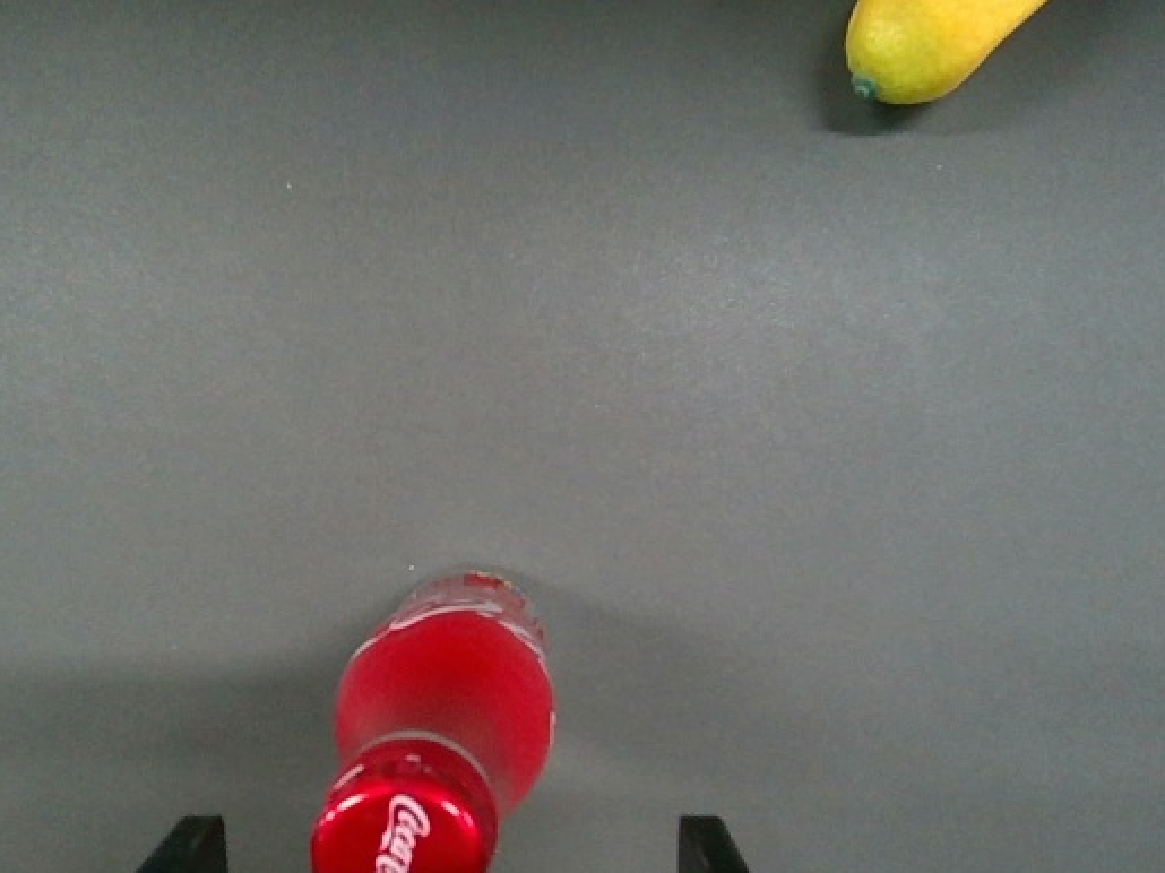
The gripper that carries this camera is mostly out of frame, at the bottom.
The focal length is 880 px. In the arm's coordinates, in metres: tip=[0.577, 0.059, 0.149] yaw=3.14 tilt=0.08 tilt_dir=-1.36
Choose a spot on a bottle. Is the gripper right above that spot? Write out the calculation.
Bottle: pixel (442, 720)
Spot straight below the gripper: (442, 840)
Offset right in the picture ≈ 0.001 m
Offset up in the picture ≈ 0.024 m
Picture right, in the arm's axes = (cos(yaw), sin(yaw)) = (cos(3.14), sin(3.14)) = (-1.000, 0.002)
Picture up, in the arm's axes = (-sin(yaw), cos(yaw)) = (-0.002, -1.000)
Move = offset right × picture right + offset up × picture up = 0.001 × (-1.000, 0.002) + 0.024 × (-0.002, -1.000) = (-0.001, -0.024) m
Goal = tip + move = (0.577, 0.059) + (-0.001, -0.024) = (0.576, 0.035) m
Distance to move = √((-0.001)² + (-0.024)²) = 0.024 m
Lined up (within 0.02 m)? 0.024 ≥ 0.02, so no
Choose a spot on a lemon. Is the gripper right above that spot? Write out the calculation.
Lemon: pixel (939, 39)
Spot straight below the gripper: (442, 840)
Offset right in the picture ≈ 0.143 m
Offset up in the picture ≈ 0.194 m
Picture right, in the arm's axes = (cos(yaw), sin(yaw)) = (cos(3.14), sin(3.14)) = (-1.000, 0.002)
Picture up, in the arm's axes = (-sin(yaw), cos(yaw)) = (-0.002, -1.000)
Move = offset right × picture right + offset up × picture up = 0.143 × (-1.000, 0.002) + 0.194 × (-0.002, -1.000) = (-0.143, -0.194) m
Goal = tip + move = (0.577, 0.059) + (-0.143, -0.194) = (0.434, -0.135) m
Distance to move = √((-0.143)² + (-0.194)²) = 0.241 m
Lined up (within 0.02 m)? 0.241 ≥ 0.02, so no
